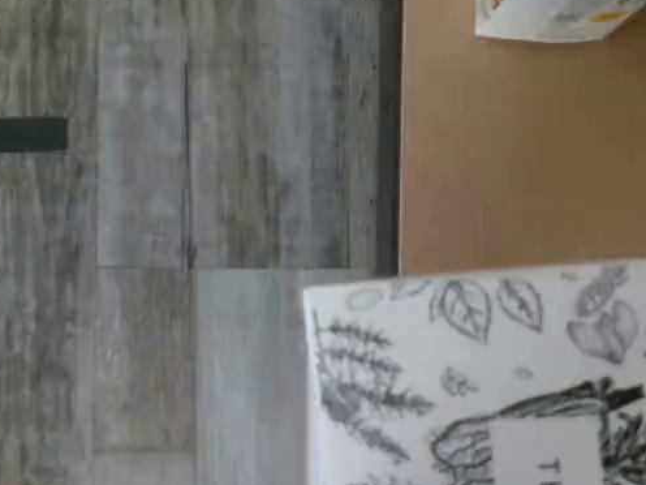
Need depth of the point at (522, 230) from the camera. 35.3cm
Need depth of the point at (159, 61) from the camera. 42.4cm
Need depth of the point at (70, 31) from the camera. 42.3cm
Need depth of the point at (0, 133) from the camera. 41.7cm
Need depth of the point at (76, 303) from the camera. 41.2cm
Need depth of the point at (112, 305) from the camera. 41.3cm
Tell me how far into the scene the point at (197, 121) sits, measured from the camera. 42.3cm
